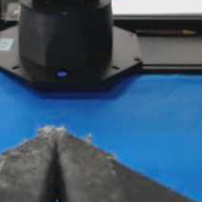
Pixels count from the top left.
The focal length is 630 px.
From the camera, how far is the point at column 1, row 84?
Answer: 77.5 centimeters
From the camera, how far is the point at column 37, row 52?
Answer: 78.0 centimeters
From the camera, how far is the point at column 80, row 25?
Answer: 75.7 centimeters
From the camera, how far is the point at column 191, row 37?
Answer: 92.2 centimeters
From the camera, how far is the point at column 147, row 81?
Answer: 79.3 centimeters
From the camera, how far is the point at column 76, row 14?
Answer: 75.0 centimeters
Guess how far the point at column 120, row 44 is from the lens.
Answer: 84.7 centimeters
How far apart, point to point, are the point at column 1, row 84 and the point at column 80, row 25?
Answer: 12.2 centimeters
